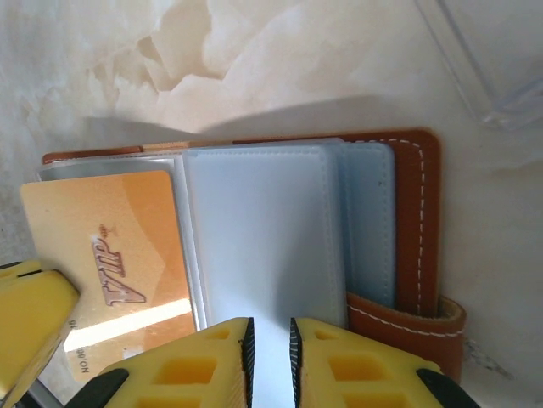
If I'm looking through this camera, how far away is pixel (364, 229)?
~82 millimeters
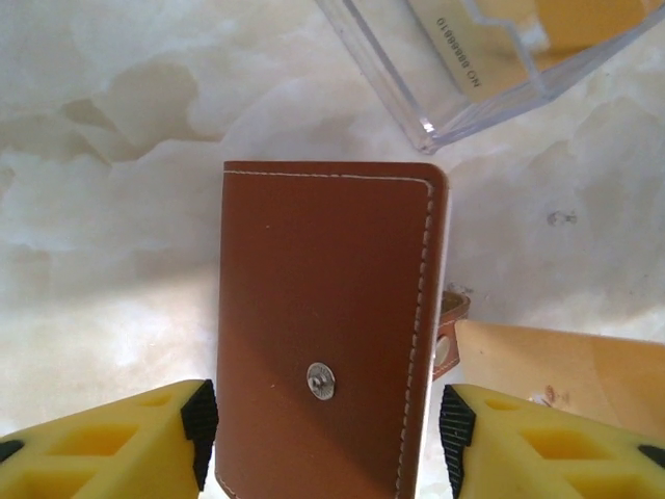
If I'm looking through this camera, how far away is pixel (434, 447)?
~173 millimeters
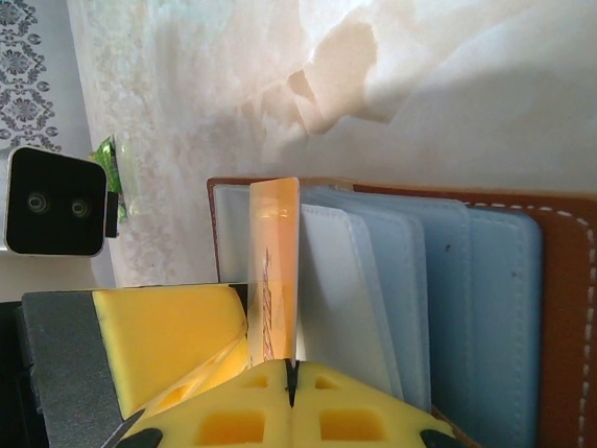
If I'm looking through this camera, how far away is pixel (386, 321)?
~82 millimeters
